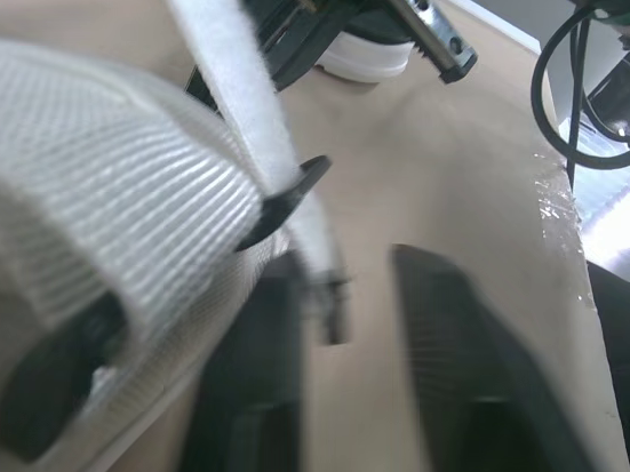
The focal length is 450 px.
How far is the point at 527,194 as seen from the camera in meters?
0.26

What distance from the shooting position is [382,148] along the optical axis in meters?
0.23

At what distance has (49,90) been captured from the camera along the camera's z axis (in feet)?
0.22

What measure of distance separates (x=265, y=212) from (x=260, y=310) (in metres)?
0.02

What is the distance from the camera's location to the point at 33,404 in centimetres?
5.7

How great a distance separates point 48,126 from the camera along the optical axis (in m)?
0.06

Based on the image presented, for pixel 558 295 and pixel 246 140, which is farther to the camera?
pixel 558 295

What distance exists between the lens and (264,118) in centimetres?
8.0

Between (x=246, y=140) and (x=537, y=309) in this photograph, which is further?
(x=537, y=309)

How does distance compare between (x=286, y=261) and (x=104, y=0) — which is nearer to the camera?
(x=286, y=261)

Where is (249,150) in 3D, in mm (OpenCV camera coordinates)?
(-11, -14, 76)

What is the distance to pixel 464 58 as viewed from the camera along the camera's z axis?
0.528 ft

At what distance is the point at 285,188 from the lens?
3.12 inches

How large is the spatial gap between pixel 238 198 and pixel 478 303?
4.3 centimetres

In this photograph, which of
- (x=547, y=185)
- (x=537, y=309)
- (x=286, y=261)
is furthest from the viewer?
(x=547, y=185)

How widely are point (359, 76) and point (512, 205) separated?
0.361 ft

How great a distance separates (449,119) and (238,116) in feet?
0.80

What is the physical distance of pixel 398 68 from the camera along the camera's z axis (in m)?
0.27

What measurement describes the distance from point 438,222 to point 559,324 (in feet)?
0.21

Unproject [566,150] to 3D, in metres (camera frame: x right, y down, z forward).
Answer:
(0.124, -0.042, 0.221)

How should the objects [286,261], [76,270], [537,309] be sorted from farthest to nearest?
[537,309]
[286,261]
[76,270]

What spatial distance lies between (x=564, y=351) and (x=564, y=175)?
175 millimetres

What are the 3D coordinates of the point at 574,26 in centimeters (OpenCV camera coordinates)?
(14.4, -11.6, 24.9)
